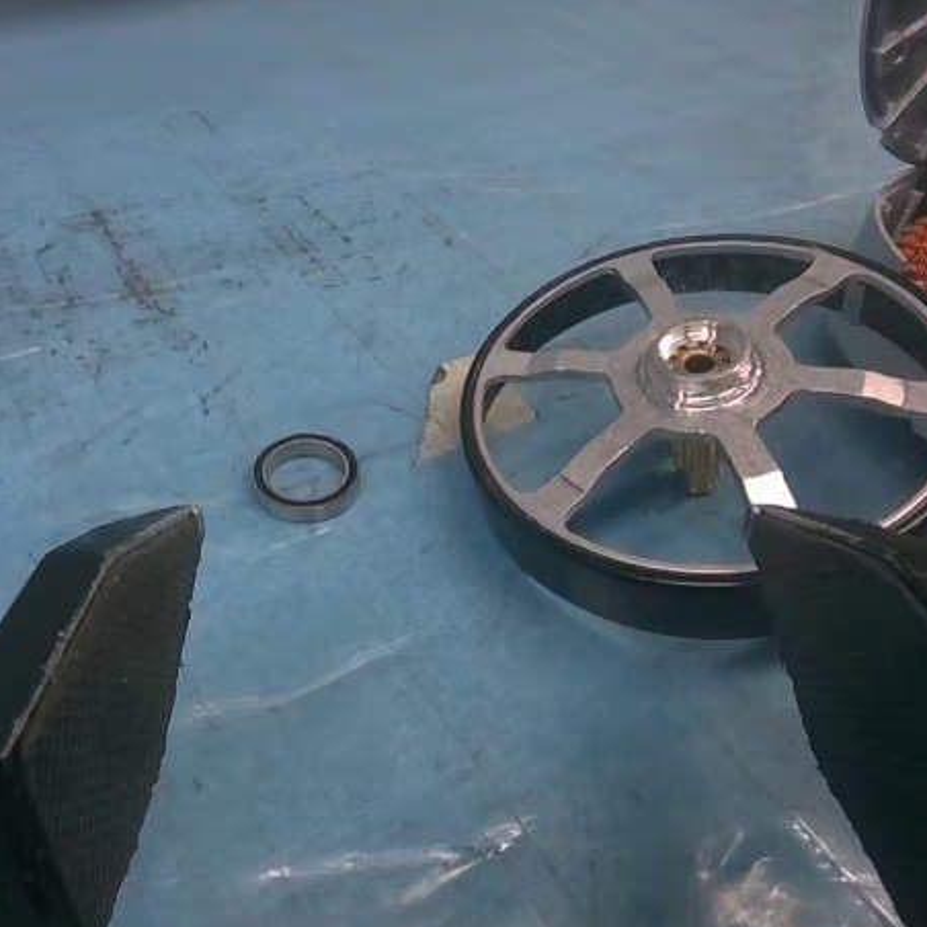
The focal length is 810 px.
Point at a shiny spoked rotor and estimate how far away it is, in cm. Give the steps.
Pixel: (698, 380)
Edge pixels: (504, 544), (926, 303)
Size in pixels = sqrt((926 - 504)^2 + (544 - 303)^2) = 486 px
Real size: about 8.5 cm
Distance from the camera = focal length * real size / size in pixels = 810 * 8.5 / 486 = 14.2 cm
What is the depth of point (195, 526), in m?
0.101
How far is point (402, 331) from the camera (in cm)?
19.2
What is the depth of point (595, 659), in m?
0.131
